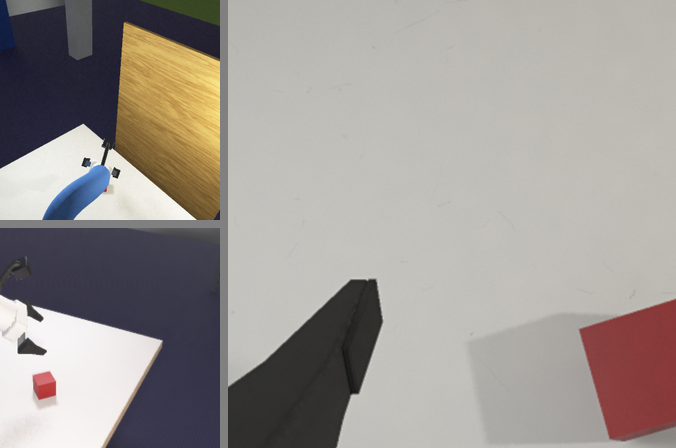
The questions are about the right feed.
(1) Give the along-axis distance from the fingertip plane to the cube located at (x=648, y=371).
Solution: The cube located at (x=648, y=371) is 0.073 meters ahead.
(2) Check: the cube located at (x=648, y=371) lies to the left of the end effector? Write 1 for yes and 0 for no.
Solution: 0
